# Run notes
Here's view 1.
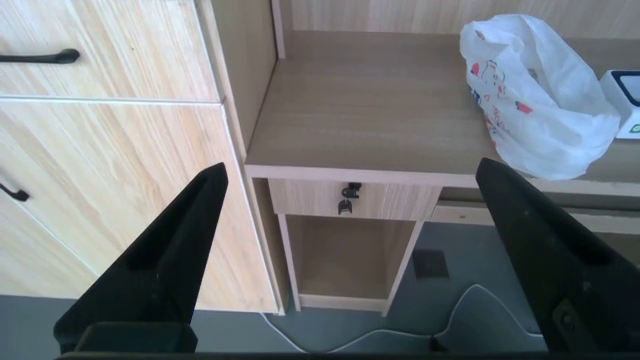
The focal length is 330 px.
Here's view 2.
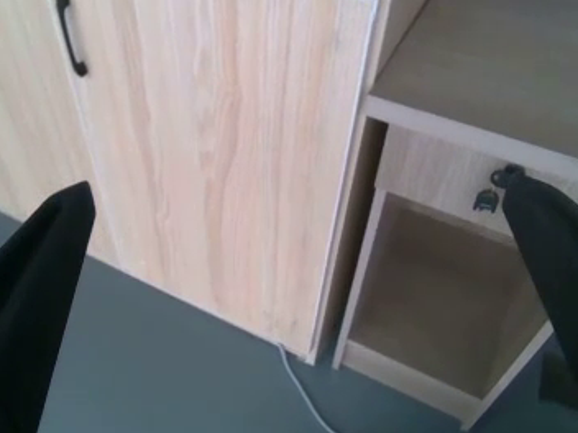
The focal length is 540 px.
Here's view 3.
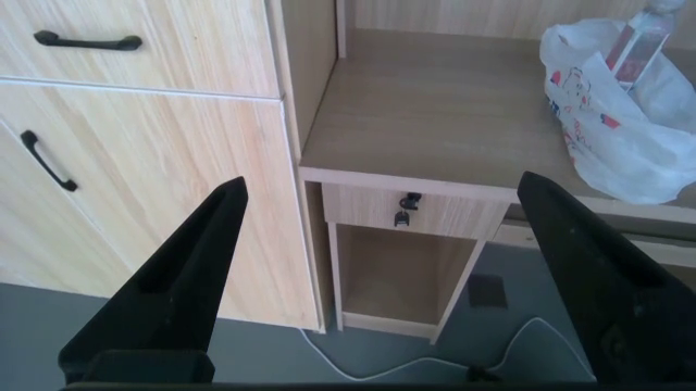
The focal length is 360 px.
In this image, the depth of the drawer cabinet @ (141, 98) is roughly 456mm.
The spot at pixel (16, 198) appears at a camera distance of 684mm.
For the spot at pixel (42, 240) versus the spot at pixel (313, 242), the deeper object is the spot at pixel (42, 240).
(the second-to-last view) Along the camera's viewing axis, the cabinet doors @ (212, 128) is 731mm out.
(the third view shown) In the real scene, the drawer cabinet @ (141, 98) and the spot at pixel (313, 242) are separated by 373mm, point to point.
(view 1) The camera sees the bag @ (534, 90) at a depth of 457mm.
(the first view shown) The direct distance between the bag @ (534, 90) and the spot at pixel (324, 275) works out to 742mm.
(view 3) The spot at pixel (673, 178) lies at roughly 432mm from the camera.
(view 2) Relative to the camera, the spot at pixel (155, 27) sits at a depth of 647mm.
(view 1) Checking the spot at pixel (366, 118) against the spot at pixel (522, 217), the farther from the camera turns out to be the spot at pixel (366, 118).
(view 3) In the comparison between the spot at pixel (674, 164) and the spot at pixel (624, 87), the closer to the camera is the spot at pixel (674, 164).
